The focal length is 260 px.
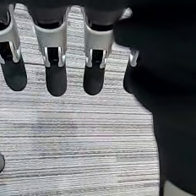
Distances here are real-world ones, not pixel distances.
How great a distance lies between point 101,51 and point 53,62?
1.57 inches

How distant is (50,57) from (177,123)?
14.3 centimetres

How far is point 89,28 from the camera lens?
0.15 metres

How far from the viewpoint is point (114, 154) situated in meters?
0.68

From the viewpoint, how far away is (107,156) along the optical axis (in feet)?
2.21

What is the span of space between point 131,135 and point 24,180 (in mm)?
304

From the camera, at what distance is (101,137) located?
0.68 metres

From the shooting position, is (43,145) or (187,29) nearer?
(187,29)

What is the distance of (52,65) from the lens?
0.639 ft

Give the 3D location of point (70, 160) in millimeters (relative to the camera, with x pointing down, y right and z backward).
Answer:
(155, -68, -631)

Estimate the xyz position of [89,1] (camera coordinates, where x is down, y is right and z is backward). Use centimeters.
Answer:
(-2.7, -0.3, -8.3)

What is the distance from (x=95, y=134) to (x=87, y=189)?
14.2 centimetres

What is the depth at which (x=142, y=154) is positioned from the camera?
714mm

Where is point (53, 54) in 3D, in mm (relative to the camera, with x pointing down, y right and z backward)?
(-29, -30, -187)

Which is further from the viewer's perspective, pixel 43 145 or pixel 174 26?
pixel 43 145

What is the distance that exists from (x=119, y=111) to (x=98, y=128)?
0.08 m

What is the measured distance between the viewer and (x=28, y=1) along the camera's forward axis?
87mm

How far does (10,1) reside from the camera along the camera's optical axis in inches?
3.49

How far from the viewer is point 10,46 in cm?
15.9

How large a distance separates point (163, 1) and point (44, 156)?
592 millimetres
